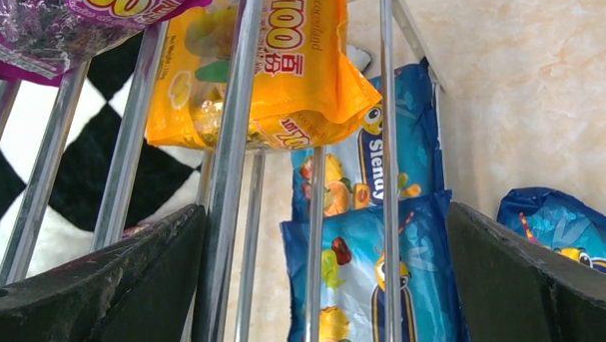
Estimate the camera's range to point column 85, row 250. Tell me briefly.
It's roughly 60.2 centimetres from the lens.
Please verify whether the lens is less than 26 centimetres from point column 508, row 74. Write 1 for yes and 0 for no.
0
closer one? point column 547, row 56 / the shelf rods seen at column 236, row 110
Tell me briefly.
Looks like the shelf rods seen at column 236, row 110.
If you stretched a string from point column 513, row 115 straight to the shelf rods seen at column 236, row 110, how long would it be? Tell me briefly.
roughly 39.2 centimetres
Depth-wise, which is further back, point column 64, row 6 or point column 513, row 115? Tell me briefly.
It's point column 513, row 115.
